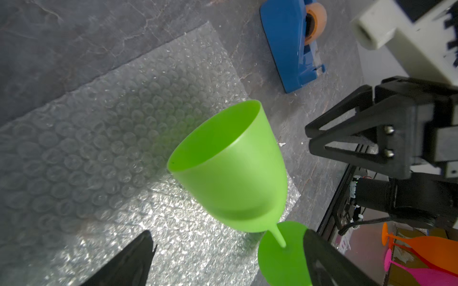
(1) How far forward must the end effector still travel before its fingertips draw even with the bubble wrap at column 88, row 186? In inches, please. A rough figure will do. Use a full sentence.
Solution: The gripper's remaining advance to be level with the bubble wrap at column 88, row 186 is 1 inch.
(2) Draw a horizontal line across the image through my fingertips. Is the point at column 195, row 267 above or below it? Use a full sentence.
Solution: The point at column 195, row 267 appears below the fingertips in the image.
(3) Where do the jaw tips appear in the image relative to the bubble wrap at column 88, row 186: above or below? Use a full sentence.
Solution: The jaw tips appear below the bubble wrap at column 88, row 186 in the image.
